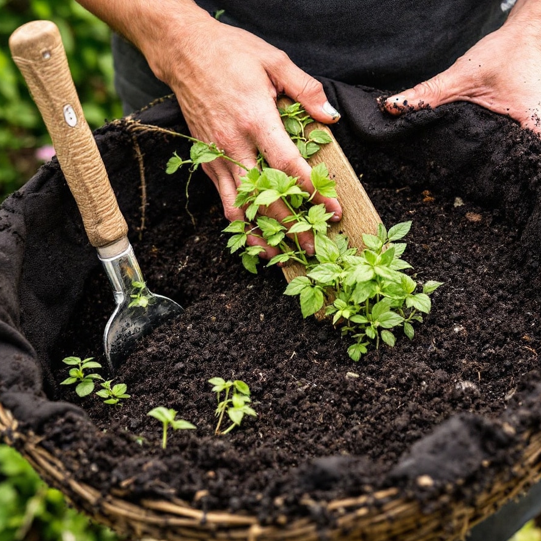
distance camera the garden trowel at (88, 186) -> Its depth is about 76.3 cm.
